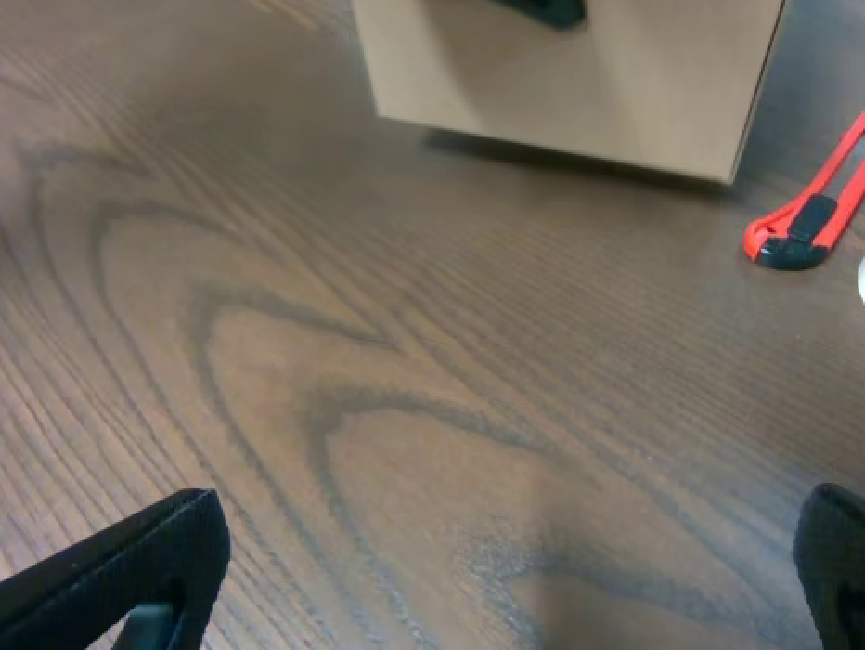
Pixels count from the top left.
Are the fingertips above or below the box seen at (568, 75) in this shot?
Below.
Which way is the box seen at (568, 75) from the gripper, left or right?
Right.
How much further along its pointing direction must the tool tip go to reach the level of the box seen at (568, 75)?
21.5 cm.
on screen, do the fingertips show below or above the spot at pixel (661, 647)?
Above.
